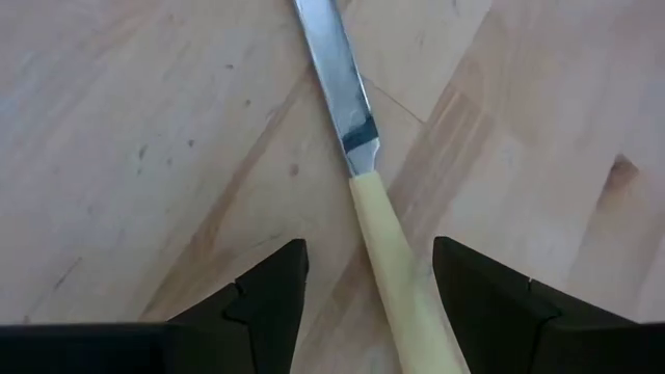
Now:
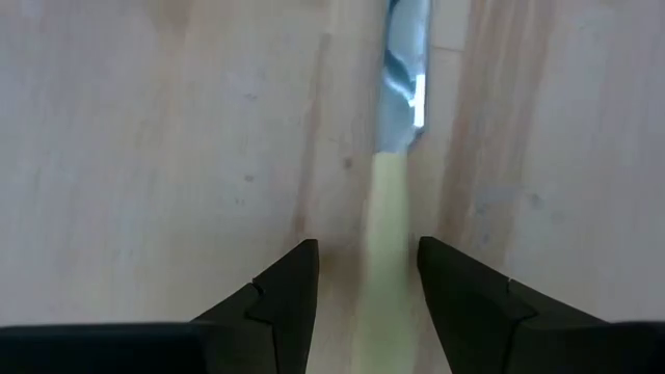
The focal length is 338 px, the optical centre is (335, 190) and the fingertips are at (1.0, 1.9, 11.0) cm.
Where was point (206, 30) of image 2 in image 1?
out of view
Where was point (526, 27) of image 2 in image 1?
[472, 130]
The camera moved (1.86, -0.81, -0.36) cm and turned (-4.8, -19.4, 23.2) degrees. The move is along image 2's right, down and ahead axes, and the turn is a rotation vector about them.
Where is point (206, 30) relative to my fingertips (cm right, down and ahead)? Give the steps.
Same point in image 1: out of view, so can't triangulate
Depth ≈ 10.9 cm
Right of the camera = (x − centre x) × depth ÷ focal length = (206 − 335) × 10.9 ÷ 338 = -4.2 cm
Down from the camera = (y − centre y) × depth ÷ focal length = (30 − 190) × 10.9 ÷ 338 = -5.2 cm
Offset = (right, down, depth) − fingertips = (-4.2, -5.2, 10.9) − (1.0, 1.9, 11.0) = (-5.2, -7.1, -0.1) cm
Would the fingertips close on that exact spot? no
